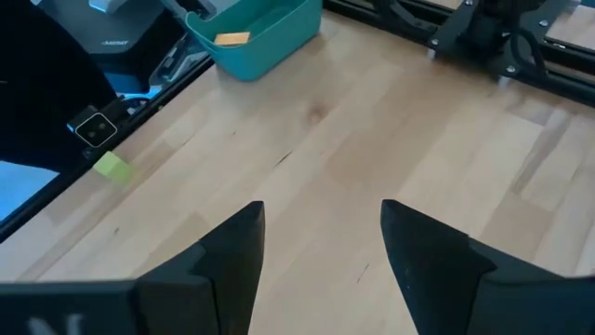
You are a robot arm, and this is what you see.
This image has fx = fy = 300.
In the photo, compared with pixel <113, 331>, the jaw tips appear higher.
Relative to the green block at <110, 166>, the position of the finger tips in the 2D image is lower.
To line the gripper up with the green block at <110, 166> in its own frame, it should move 10.4 inches left and 3.4 inches down.
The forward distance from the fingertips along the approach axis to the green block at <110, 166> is 11.1 inches.
